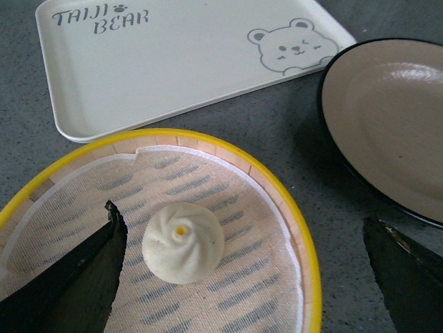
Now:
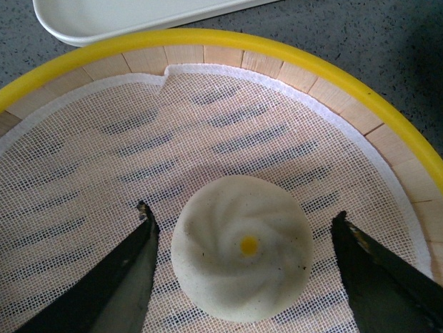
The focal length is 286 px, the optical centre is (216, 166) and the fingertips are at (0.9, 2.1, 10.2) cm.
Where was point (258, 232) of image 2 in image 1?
[185, 224]
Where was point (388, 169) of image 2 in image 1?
[263, 191]
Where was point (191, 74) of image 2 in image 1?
[150, 151]
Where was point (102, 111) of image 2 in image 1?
[100, 177]
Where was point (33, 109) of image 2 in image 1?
[62, 177]
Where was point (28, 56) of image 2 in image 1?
[49, 151]
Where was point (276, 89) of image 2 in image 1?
[199, 155]
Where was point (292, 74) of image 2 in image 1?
[204, 146]
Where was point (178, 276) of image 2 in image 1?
[147, 262]
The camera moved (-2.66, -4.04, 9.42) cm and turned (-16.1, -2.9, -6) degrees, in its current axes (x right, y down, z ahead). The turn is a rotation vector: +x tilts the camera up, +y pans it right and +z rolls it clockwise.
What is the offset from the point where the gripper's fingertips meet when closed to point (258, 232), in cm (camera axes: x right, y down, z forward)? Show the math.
In image 1: (185, 224)
Lens distortion: small
Without the rotation = (185, 224) rotated by (16.1, 2.9, 6) degrees = (198, 140)
Disparity in y = 140 - 232 = -92 px
Pixels from centre = 140 - 166 = -26 px
Depth = (focal length * move down - pixels from centre * move ahead) / disparity = (286 * (-4.04) - (-26) * 9.42) / (-92) = (-1155.44 - (-244.92)) / (-92) = -910.52 / (-92) = 9.9 cm
Right of the camera = (x - centre x) * depth / focal length = (258 - 216) * 9.9 / 286 = 1.5 cm
Down from the camera = (y - centre y) * depth / focal length = (232 - 166) * 9.9 / 286 = 2.3 cm
Offset = (right, down, depth) - fingertips = (1.5, 2.3, 9.9) - (0.9, 2.1, 10.2) = (0.6, 0.2, -0.3) cm
Between the fingers? yes
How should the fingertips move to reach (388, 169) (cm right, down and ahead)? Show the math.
In image 1: (263, 191)
Lens distortion: small
Without the rotation = (263, 191) rotated by (16.1, 2.9, 6) degrees = (280, 116)
Disparity in x = 280 - 388 = -108 px
Pixels from centre = 280 - 216 = 64 px
Depth = (focal length * move right - pixels from centre * move ahead) / disparity = (286 * (-2.66) - 64 * 9.42) / (-108) = (-760.76 - 602.88) / (-108) = -1363.64 / (-108) = 12.6 cm
Right of the camera = (x - centre x) * depth / focal length = (388 - 216) * 12.6 / 286 = 7.6 cm
Down from the camera = (y - centre y) * depth / focal length = (169 - 166) * 12.6 / 286 = 0.1 cm
Offset = (right, down, depth) - fingertips = (7.6, 0.1, 12.6) - (0.9, 2.1, 10.2) = (6.7, -2.0, 2.4) cm
Between the fingers? no
